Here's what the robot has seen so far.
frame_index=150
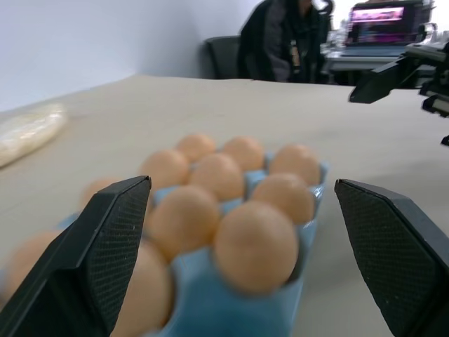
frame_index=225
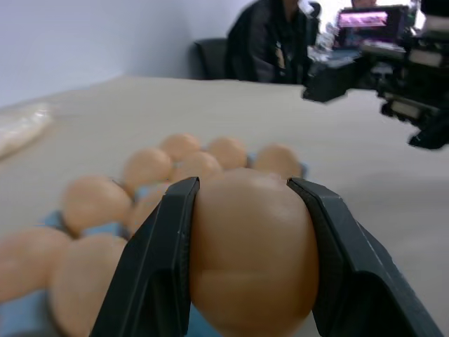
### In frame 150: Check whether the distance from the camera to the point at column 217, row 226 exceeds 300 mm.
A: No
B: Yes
A: No

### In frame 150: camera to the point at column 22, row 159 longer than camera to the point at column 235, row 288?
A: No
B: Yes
B: Yes

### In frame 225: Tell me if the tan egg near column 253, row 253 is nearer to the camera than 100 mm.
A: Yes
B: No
A: Yes

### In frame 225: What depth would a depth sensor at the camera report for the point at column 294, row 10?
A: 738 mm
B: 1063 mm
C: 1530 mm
B: 1063 mm

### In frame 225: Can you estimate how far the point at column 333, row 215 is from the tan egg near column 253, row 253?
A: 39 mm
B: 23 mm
B: 23 mm

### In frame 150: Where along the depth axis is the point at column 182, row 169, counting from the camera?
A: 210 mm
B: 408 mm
A: 210 mm

